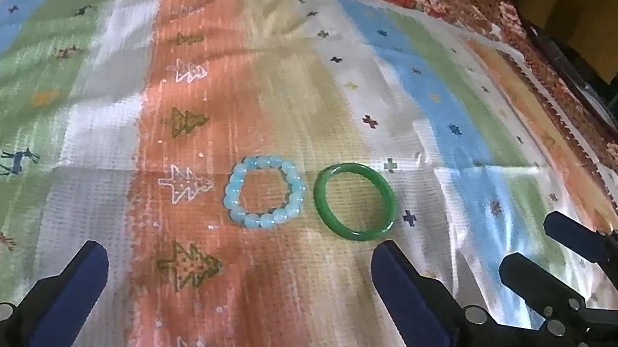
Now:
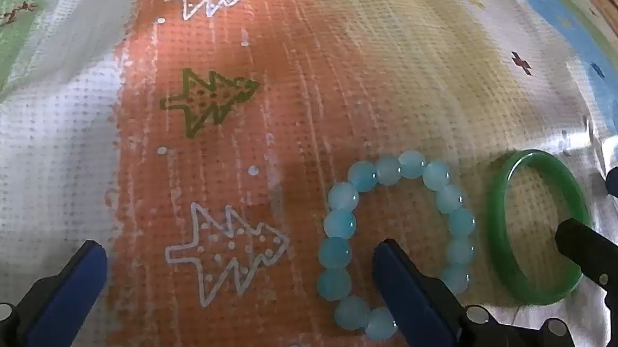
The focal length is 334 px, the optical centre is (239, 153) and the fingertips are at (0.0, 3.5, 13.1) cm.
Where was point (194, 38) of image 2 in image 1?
[179, 92]
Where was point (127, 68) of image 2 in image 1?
[145, 101]
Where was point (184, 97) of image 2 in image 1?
[172, 120]
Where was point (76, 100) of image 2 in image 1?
[118, 112]
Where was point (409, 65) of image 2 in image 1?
[287, 117]
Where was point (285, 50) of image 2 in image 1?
[224, 104]
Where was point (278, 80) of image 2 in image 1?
[218, 118]
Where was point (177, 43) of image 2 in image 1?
[171, 93]
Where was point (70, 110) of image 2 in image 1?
[114, 116]
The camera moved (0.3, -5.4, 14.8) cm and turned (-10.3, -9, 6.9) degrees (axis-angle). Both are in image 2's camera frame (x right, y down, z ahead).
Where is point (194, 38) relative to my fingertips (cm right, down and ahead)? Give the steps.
In image 1: (179, 92)
Lens distortion: small
Without the rotation = (179, 92) rotated by (10.3, 9, -6.9) degrees = (220, 34)
Shift in x = 220 − 194 = 26 px
Pixels from centre = 220 − 239 = -19 px
Depth = (focal length × move right − pixels from centre × move ahead) ÷ shift = (334 × 0.3 − (-19) × 14.8) ÷ 26 = (100.2 − (-281.2)) ÷ 26 = 381.4 ÷ 26 = 14.7 cm
Right of the camera ≈ -2.1 cm
Down from the camera ≈ -5.4 cm
Offset = (right, down, depth) − fingertips = (-2.1, -5.4, 14.7) − (0.0, 3.5, 13.1) = (-2.1, -8.9, 1.6) cm
Between the fingers? no
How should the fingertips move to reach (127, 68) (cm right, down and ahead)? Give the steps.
In image 1: (145, 101)
Lens distortion: small
Without the rotation = (145, 101) rotated by (10.3, 9, -6.9) degrees = (188, 49)
Shift in x = 188 − 127 = 61 px
Pixels from centre = 188 − 239 = -51 px
Depth = (focal length × move right − pixels from centre × move ahead) ÷ shift = (334 × 0.3 − (-51) × 14.8) ÷ 61 = (100.2 − (-754.8)) ÷ 61 = 855 ÷ 61 = 14.0 cm
Right of the camera ≈ -5.0 cm
Down from the camera ≈ -3.8 cm
Offset = (right, down, depth) − fingertips = (-5.0, -3.8, 14.0) − (0.0, 3.5, 13.1) = (-5.0, -7.3, 0.9) cm
Between the fingers? no
